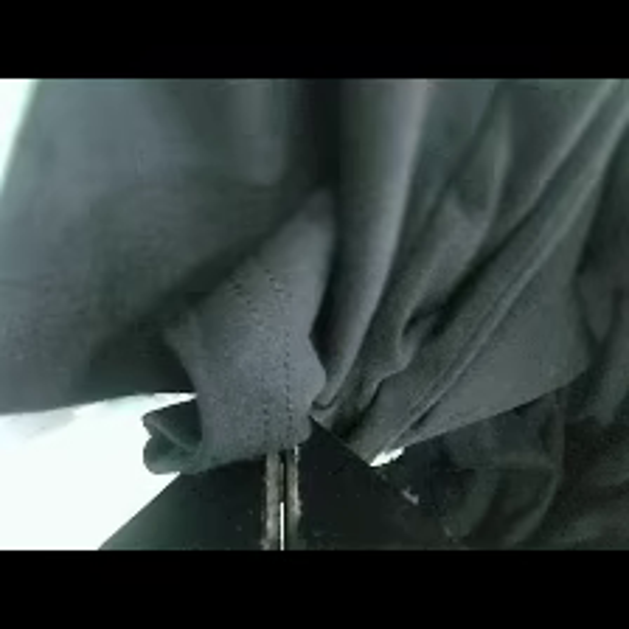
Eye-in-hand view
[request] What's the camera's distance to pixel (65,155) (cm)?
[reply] 10.8 centimetres
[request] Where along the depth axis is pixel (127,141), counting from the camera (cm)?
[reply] 11.3 centimetres
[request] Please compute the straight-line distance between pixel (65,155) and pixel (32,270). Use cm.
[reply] 2.2 centimetres
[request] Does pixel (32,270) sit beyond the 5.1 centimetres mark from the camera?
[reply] yes
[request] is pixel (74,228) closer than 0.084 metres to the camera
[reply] no
